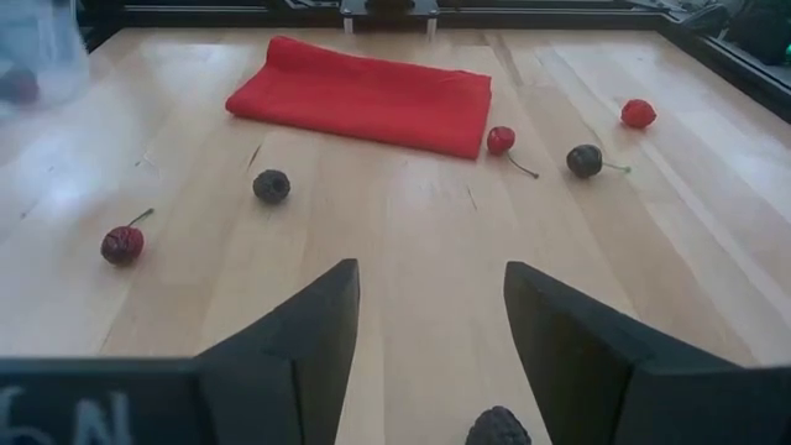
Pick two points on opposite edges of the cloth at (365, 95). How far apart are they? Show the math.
Real size ≈ 22.6 cm
Opposite edges: (254, 75), (486, 117)
Size in pixels = √((486 − 254)² + (117 − 75)²) = 236 px
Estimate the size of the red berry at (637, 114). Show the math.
Real size ≈ 2.8 cm
Opposite edges: (626, 103), (648, 125)
Size in pixels = √((648 − 626)² + (125 − 103)²) = 31 px
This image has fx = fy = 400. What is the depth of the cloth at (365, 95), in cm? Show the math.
Depth = focal length × real size ÷ size in pixels = 400 × 22.6 ÷ 236 = 38.3 cm
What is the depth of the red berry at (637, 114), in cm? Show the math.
Depth = focal length × real size ÷ size in pixels = 400 × 2.8 ÷ 31 = 36.1 cm
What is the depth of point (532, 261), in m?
0.25
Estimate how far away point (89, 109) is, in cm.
37.5
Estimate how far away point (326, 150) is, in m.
0.33
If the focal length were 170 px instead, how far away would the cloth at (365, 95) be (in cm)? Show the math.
Depth = focal length × real size ÷ size in pixels = 170 × 22.6 ÷ 236 = 16.3 cm
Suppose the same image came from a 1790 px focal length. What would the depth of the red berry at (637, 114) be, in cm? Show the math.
Depth = focal length × real size ÷ size in pixels = 1790 × 2.8 ÷ 31 = 161.7 cm
